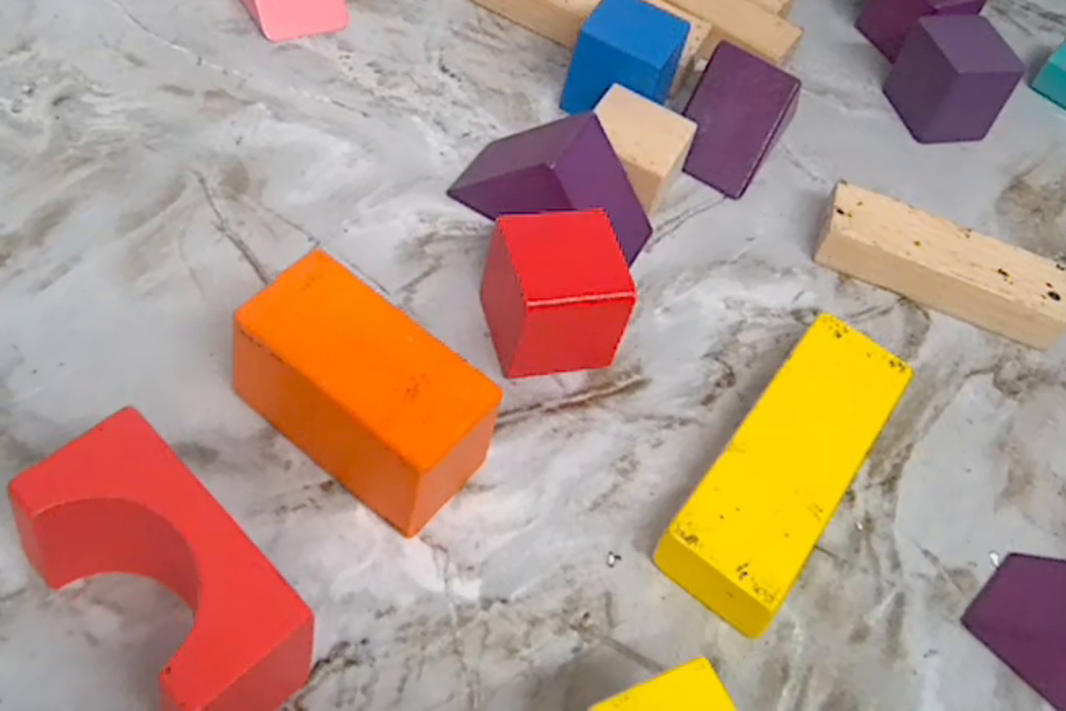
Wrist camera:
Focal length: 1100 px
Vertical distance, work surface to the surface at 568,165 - 21 mm
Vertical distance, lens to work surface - 219 mm
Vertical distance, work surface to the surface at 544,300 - 26 mm
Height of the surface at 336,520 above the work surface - 0 mm
